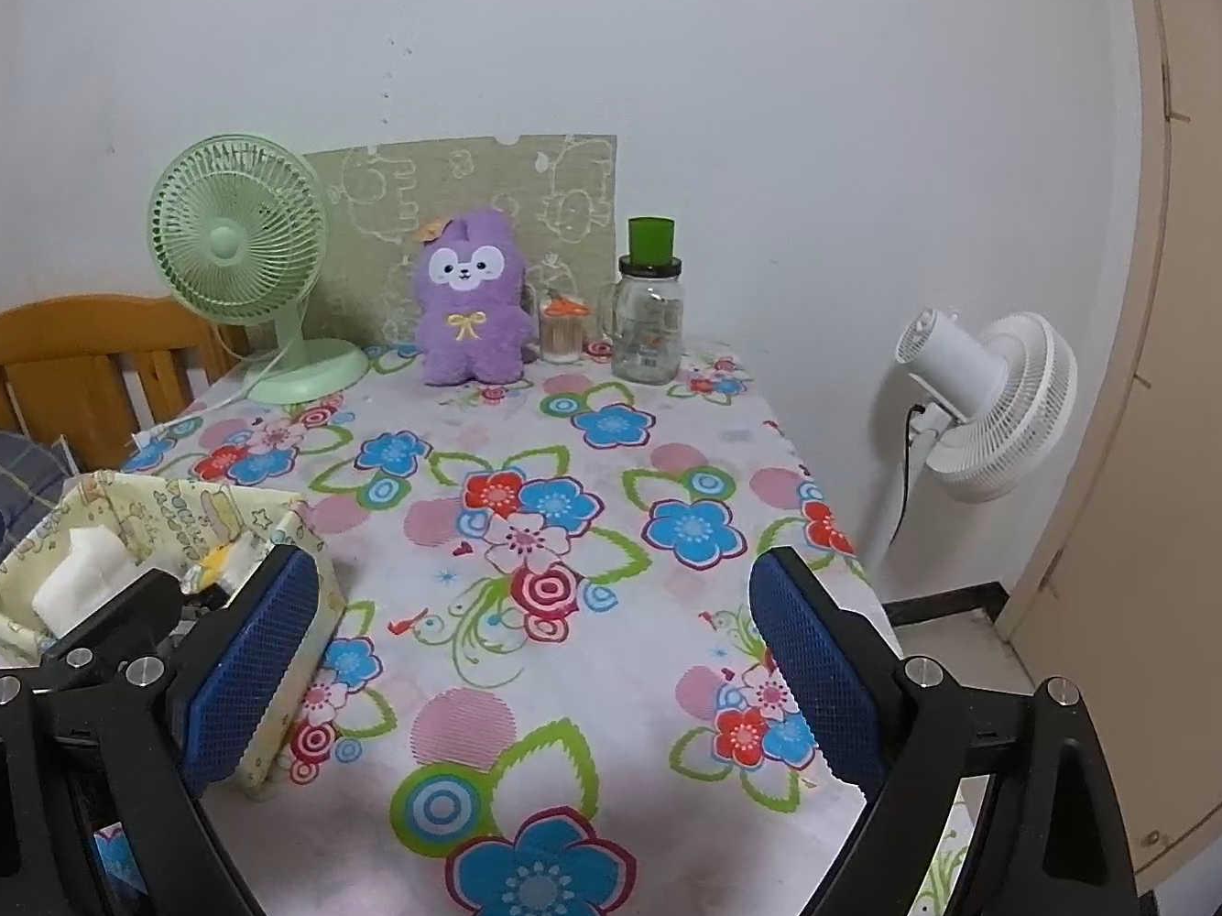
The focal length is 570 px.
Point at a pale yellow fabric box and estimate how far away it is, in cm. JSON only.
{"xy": [168, 522], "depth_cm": 32.7}
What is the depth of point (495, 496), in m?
0.471
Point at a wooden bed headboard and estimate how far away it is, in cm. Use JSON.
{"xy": [50, 349], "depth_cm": 78.5}
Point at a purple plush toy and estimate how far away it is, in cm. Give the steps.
Pixel: (473, 328)
Edges: (417, 298), (520, 295)
Apparent size = √((520 - 417)² + (298 - 295)²) = 103 px
Real size ≈ 12.4 cm
Distance = focal length × real size / apparent size = 570 × 12.4 / 103 = 68.6 cm
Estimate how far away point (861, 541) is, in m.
0.934
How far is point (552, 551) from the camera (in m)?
0.402
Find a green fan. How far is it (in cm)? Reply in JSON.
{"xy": [239, 212], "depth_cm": 50.4}
